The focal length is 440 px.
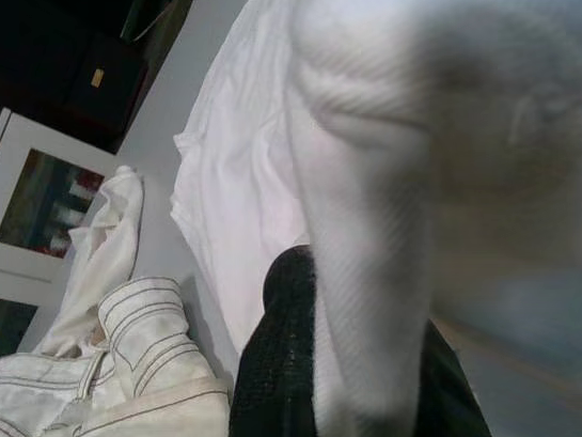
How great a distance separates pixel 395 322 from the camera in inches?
2.38

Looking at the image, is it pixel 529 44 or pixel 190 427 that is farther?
pixel 190 427

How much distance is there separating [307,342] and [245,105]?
14.38 inches

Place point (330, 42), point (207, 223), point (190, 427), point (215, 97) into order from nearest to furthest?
point (330, 42) < point (190, 427) < point (207, 223) < point (215, 97)

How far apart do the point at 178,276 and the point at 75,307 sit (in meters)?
0.17

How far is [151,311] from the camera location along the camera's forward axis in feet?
1.02

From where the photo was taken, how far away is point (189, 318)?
35.3 cm

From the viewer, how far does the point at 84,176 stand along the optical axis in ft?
3.97

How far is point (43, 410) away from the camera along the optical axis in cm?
38.9

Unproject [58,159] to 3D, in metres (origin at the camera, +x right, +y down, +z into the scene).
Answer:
(-0.615, -0.154, 1.148)

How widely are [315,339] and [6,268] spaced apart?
4.013 ft

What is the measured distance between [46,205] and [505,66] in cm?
132.3

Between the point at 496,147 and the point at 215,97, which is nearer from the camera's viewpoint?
the point at 496,147

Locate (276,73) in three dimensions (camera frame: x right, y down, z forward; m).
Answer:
(-0.013, -0.127, 0.384)

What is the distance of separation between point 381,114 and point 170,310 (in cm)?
29.4

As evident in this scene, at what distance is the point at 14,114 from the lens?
108.4 centimetres

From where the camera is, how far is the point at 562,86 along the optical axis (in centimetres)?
6.8

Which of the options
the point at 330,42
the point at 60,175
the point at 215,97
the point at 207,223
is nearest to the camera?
the point at 330,42

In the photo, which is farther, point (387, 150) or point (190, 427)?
point (190, 427)

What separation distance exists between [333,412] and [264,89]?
360 mm

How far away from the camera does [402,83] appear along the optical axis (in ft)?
0.18

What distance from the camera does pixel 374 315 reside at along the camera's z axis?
0.197 ft

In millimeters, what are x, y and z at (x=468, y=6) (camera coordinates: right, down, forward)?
(24, -29, 59)
